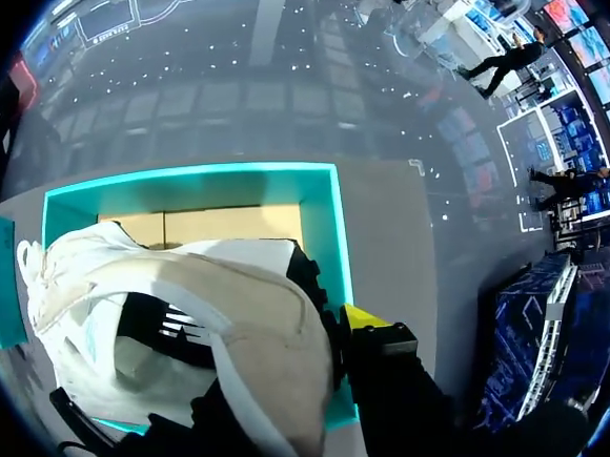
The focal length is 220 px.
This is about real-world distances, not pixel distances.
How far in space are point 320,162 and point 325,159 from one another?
0.041 feet

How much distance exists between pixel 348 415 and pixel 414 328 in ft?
0.849

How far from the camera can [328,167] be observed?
21.6 centimetres

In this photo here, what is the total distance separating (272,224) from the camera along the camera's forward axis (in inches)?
13.05

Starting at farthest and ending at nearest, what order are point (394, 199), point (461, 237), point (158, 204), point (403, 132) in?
point (461, 237) > point (403, 132) > point (394, 199) > point (158, 204)

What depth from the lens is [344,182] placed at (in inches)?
15.02

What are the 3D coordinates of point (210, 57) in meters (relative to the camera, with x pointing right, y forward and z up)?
(-0.213, 0.345, 0.366)

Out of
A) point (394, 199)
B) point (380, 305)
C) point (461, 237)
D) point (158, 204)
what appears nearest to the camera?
point (158, 204)

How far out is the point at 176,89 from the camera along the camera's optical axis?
320mm

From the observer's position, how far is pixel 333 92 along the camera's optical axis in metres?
0.405

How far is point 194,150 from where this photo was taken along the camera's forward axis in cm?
32.0

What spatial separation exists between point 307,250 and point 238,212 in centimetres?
11.6

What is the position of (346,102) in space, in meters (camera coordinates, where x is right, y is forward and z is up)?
(0.083, 0.410, 0.265)

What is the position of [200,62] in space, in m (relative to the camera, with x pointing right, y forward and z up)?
(-0.232, 0.338, 0.348)

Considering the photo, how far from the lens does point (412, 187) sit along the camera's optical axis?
1.384ft

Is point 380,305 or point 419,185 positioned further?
point 419,185

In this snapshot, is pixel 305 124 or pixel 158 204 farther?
pixel 305 124

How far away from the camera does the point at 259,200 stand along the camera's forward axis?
299 millimetres

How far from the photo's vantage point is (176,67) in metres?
0.323

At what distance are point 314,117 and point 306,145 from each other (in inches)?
2.67

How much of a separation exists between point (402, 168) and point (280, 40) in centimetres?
42.5

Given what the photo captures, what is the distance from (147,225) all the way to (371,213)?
0.377 meters

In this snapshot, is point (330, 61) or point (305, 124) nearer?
point (305, 124)
